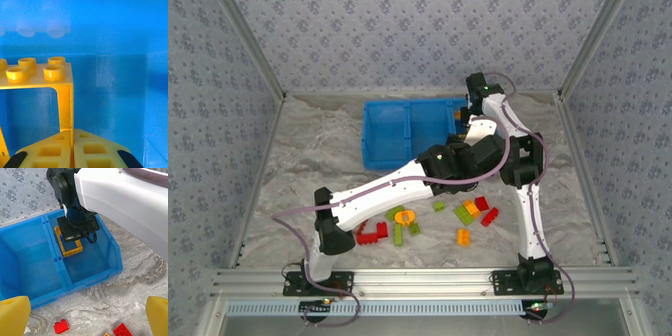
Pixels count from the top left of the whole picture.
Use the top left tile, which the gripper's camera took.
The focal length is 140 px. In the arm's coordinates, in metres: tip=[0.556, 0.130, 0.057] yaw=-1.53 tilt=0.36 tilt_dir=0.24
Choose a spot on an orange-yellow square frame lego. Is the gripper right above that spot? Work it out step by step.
Orange-yellow square frame lego: pixel (28, 79)
Going straight down, the gripper lands at: (74, 120)
Gap right in the picture ~ -0.017 m
Gap up in the picture ~ 0.041 m
Picture right, in the arm's axes = (cos(yaw), sin(yaw)) = (cos(-1.53), sin(-1.53)) = (0.041, -0.999)
Picture up, in the arm's axes = (-sin(yaw), cos(yaw)) = (0.999, 0.041)
Move = gap right * picture right + gap up * picture up = -0.017 * (0.041, -0.999) + 0.041 * (0.999, 0.041) = (0.040, 0.019) m
Target = tip + move = (0.556, 0.130) + (0.040, 0.019) = (0.596, 0.149) m
Distance to move = sqrt(0.040**2 + 0.019**2) = 0.044 m
Lined up (within 0.02 m)? 0.044 >= 0.02, so no
